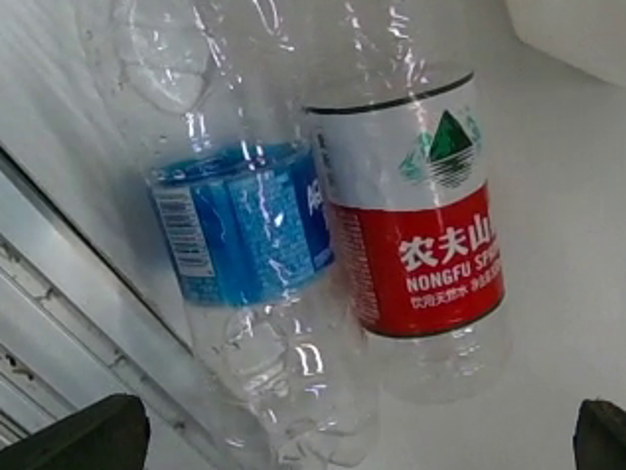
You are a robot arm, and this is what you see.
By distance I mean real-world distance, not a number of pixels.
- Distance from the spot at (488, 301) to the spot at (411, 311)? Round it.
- 3 cm
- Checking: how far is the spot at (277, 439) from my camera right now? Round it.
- 31 cm
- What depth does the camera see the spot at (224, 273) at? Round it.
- 26 cm
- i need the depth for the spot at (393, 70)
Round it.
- 27 cm
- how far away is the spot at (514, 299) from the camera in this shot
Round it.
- 38 cm
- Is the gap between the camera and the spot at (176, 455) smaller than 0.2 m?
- no
